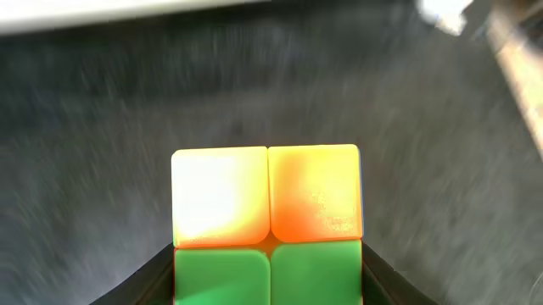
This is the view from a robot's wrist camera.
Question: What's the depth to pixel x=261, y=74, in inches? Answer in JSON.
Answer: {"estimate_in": 10.4}

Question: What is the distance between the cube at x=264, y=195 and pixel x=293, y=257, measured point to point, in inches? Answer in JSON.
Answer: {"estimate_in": 0.8}

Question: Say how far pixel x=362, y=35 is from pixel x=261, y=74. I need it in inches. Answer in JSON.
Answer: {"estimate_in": 4.6}

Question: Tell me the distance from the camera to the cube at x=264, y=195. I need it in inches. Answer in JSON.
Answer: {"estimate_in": 3.2}

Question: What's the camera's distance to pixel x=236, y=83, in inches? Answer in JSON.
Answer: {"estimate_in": 10.2}

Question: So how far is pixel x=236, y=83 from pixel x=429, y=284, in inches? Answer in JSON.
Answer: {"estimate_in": 9.6}

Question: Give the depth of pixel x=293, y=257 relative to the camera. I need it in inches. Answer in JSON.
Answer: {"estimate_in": 3.1}

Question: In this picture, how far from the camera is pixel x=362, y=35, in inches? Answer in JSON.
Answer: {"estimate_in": 11.3}

